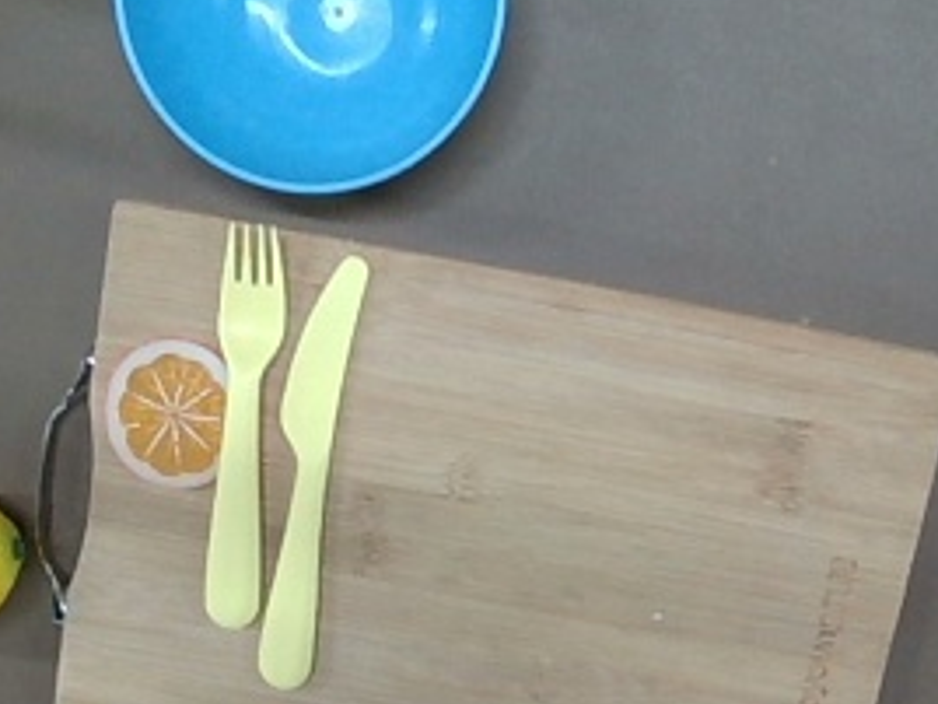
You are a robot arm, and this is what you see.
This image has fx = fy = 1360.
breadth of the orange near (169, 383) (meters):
0.046
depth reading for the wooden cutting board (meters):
0.532
